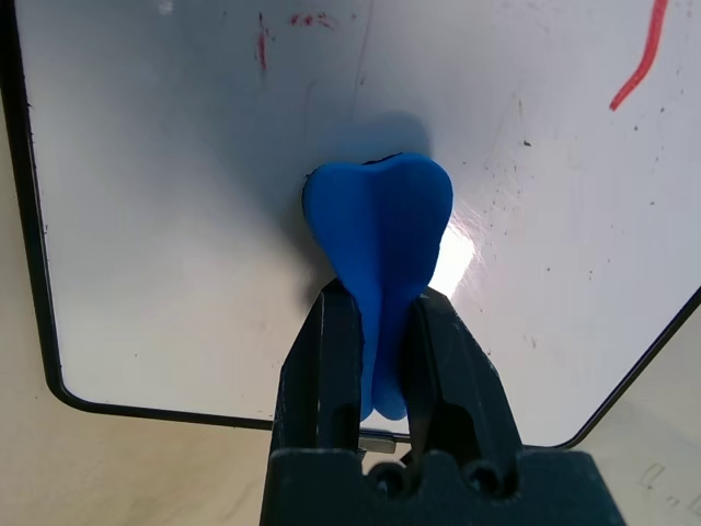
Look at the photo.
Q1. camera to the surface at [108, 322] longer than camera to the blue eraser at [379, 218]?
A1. yep

